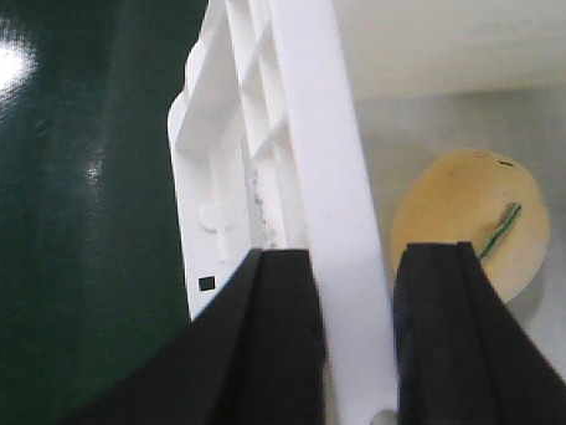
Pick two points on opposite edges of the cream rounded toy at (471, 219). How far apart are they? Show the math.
Real span ≈ 8.2 cm
Endpoints: (402, 201), (547, 240)
Span in pixels = √((547 - 402)² + (240 - 201)²) = 150 px
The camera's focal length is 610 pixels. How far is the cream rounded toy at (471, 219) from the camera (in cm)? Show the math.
Depth = focal length × real span / span in pixels = 610 × 8.2 / 150 = 33.3 cm
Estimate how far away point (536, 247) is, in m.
0.33
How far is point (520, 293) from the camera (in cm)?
35.8
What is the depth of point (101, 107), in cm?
37.7
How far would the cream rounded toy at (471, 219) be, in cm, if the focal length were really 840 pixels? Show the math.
Depth = focal length × real span / span in pixels = 840 × 8.2 / 150 = 45.9 cm
